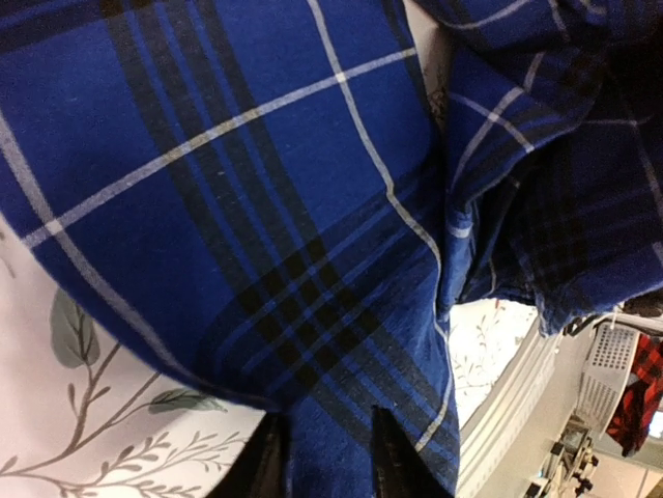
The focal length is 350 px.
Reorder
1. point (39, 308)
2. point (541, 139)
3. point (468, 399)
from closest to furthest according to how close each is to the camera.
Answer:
point (39, 308) < point (541, 139) < point (468, 399)

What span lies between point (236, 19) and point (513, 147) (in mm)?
105

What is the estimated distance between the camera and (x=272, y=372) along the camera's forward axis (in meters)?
0.109

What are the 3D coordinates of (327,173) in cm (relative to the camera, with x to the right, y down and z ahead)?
(0.0, -2.4, 11.7)

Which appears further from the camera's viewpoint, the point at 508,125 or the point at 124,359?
the point at 508,125

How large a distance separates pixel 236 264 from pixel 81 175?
0.051 meters

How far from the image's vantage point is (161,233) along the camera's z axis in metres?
0.088

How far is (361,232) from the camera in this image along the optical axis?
0.412 feet

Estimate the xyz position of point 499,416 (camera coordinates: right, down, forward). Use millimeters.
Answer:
(158, 159, 274)

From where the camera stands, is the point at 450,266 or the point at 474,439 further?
the point at 474,439

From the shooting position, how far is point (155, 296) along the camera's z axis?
0.089 meters

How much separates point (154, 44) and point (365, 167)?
82 mm

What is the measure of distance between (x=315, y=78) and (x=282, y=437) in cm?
10.9

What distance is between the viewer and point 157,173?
86 millimetres

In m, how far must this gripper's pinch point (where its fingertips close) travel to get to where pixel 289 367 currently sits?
0.024

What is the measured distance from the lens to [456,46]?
6.12 inches

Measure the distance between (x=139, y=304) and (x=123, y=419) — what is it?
3.8 cm

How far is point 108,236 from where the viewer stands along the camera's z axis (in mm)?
80

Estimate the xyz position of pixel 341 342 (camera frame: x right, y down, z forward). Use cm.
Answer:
(0.5, 3.4, 12.0)

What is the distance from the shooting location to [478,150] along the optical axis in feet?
0.410

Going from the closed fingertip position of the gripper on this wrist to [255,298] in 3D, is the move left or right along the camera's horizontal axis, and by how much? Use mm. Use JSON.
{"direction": "left", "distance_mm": 23}

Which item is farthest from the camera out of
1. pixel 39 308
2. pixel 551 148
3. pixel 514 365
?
pixel 514 365

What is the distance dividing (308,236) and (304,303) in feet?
0.072

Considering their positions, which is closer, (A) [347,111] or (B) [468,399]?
(A) [347,111]

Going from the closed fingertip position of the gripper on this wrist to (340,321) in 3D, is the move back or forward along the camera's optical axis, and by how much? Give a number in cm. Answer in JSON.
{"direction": "forward", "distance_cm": 2.7}

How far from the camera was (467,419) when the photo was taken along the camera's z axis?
228mm

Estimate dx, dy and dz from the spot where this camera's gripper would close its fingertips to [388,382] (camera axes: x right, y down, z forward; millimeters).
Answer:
(23, 1, 33)
